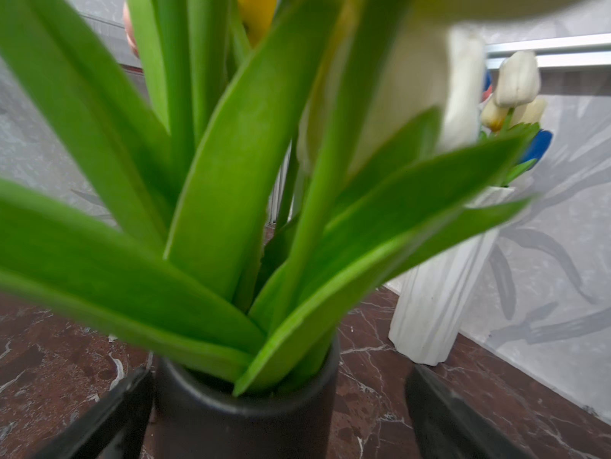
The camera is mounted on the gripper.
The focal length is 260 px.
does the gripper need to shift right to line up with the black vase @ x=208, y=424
No.
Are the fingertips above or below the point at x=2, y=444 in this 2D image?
Above.
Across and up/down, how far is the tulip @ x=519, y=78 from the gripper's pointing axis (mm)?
Right 227 mm, up 98 mm.
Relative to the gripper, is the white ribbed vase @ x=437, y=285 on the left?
No.
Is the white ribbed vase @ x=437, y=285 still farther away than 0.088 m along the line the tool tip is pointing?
Yes.
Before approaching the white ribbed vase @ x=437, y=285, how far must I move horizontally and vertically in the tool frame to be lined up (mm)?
Right 206 mm, down 116 mm.
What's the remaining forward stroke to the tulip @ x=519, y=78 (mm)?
Approx. 207 mm.
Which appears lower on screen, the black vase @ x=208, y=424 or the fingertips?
The black vase @ x=208, y=424.
